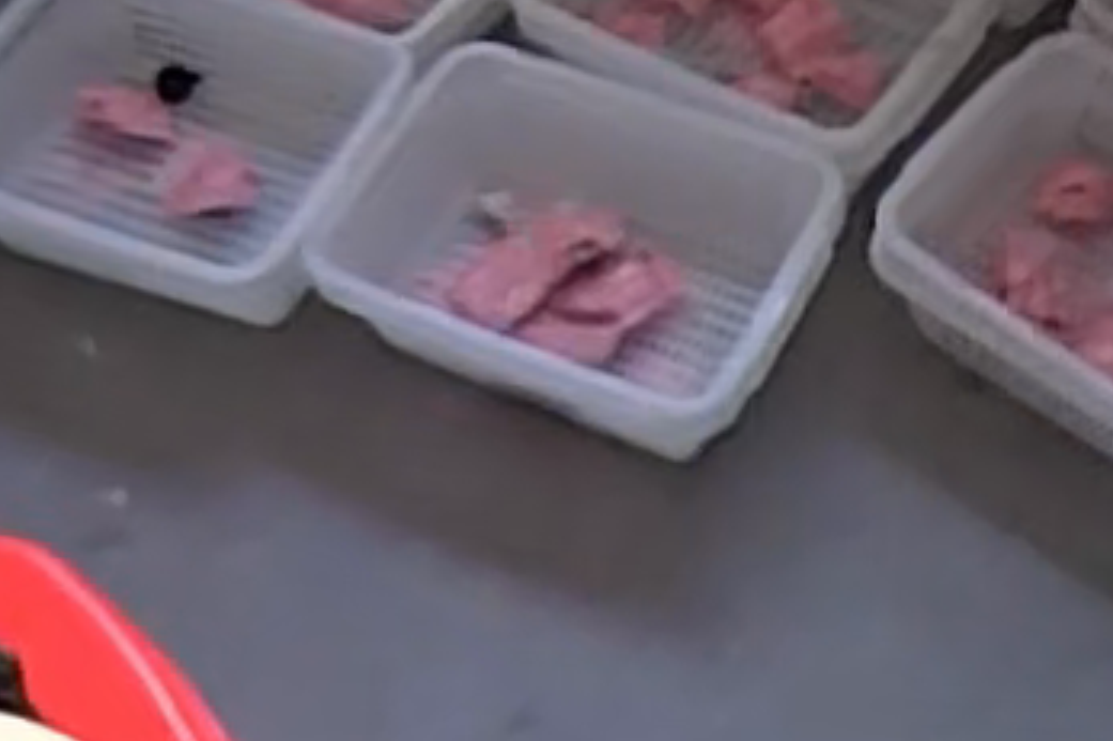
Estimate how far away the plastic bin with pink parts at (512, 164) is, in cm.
156.2
